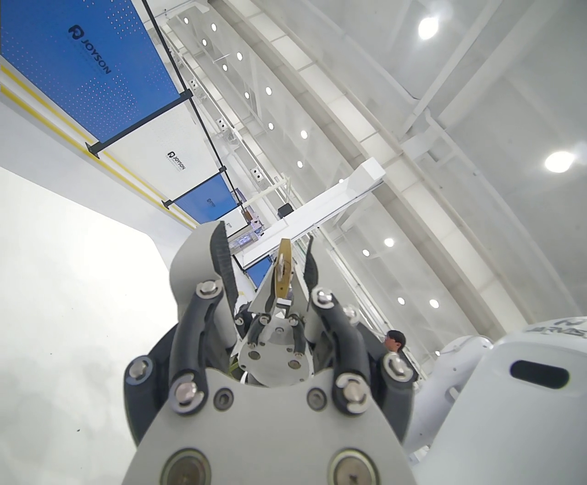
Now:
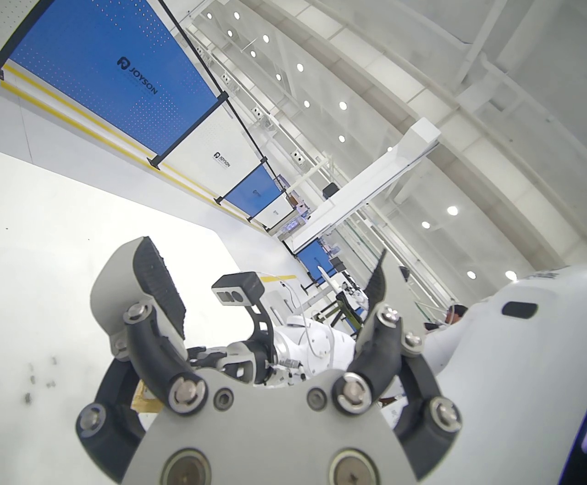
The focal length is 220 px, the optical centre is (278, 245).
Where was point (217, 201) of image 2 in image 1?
[165, 204]
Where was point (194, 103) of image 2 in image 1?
[153, 94]
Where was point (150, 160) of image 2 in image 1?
[89, 146]
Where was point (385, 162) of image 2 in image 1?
[336, 192]
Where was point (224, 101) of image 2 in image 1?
[188, 100]
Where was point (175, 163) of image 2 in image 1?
[119, 155]
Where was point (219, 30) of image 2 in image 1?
[194, 36]
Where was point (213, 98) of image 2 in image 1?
[176, 94]
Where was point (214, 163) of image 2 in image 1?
[167, 162]
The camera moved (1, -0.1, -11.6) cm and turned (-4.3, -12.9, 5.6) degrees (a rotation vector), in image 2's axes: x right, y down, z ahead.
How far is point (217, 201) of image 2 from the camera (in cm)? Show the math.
Same point in image 1: (165, 204)
Lens distortion: small
Without the rotation = (165, 204) rotated by (4.3, 12.9, -5.6) degrees = (217, 199)
Parallax in y = 199 − 201 = -2 px, too small to triangulate
Depth ≈ 377.8 cm
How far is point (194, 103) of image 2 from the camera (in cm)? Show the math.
Same point in image 1: (153, 94)
Lens distortion: too large to triangulate
Depth ≈ 221.3 cm
